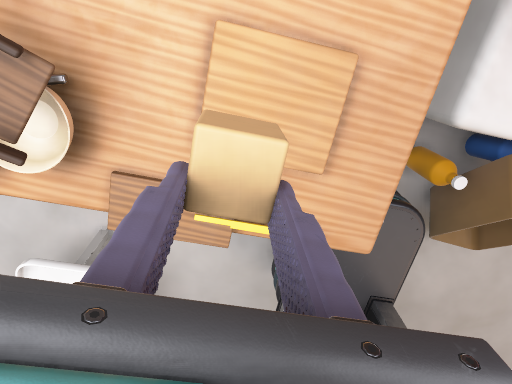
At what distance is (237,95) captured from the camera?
0.473 m

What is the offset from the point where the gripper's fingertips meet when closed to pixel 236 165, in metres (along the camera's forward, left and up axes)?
(-0.030, -0.006, 0.012)

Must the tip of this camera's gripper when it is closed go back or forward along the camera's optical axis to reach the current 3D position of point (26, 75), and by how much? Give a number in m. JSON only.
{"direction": "forward", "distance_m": 0.157}

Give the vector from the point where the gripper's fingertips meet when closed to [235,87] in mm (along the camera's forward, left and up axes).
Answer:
(261, 12, 143)

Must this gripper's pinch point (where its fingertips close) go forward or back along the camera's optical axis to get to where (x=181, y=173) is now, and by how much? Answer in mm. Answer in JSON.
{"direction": "back", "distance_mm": 27}

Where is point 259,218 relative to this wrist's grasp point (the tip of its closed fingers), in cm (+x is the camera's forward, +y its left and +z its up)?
(-1.8, -1.8, -1.7)

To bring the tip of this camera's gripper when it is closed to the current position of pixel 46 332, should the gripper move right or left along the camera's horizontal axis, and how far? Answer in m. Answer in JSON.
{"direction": "left", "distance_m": 0.022}

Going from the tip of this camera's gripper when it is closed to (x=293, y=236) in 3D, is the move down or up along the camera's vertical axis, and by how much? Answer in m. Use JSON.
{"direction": "down", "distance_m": 0.020}

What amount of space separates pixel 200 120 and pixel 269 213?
6.3 centimetres

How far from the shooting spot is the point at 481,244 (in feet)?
4.565

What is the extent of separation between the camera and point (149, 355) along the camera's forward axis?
0.200 feet

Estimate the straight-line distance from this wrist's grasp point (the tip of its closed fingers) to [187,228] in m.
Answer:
0.365

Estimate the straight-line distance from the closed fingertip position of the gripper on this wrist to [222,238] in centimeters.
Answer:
36.9

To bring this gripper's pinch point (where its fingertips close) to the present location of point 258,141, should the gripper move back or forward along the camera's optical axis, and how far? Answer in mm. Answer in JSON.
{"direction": "back", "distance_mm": 35}

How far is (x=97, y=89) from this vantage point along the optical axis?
478 millimetres

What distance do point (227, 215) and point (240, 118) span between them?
61 mm

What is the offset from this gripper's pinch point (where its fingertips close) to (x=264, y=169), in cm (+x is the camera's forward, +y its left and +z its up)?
(-2.9, -2.1, 1.0)

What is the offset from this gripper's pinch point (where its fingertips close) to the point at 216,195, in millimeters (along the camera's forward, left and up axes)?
(-25, 5, -4)

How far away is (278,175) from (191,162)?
0.152 ft

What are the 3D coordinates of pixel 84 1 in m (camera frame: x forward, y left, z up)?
(0.437, 0.222, 0.246)
